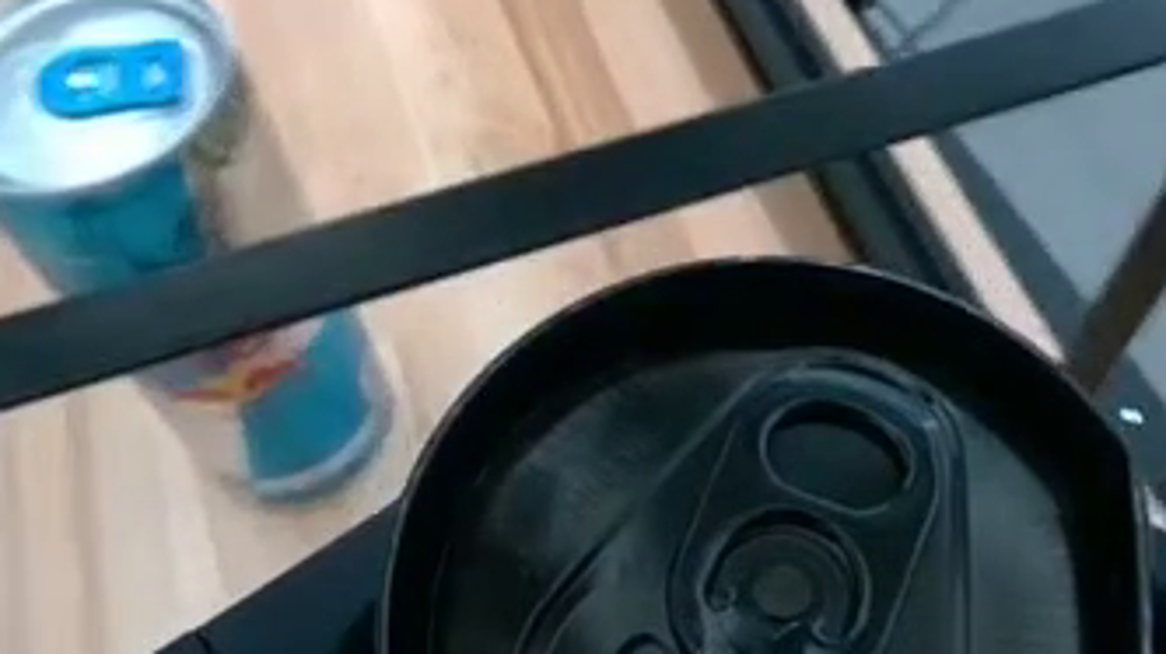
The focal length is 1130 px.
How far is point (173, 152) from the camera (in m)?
0.190
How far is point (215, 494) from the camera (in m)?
0.298
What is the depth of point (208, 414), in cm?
25.0
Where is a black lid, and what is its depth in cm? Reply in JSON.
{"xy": [765, 645], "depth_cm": 7.6}
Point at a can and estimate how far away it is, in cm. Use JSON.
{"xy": [92, 117], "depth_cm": 19.1}
